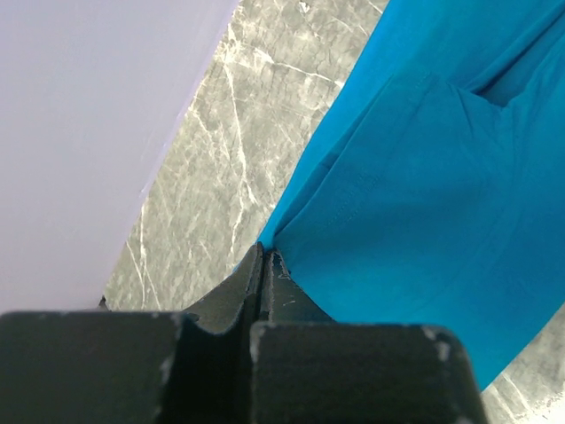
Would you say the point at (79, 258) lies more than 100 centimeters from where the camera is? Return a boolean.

False

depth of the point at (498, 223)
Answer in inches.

9.1 inches

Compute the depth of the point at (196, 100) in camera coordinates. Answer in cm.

42.3 centimeters

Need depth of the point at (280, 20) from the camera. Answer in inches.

13.7 inches

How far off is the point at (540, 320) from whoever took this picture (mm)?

220 millimeters

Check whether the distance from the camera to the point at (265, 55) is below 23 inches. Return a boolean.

True

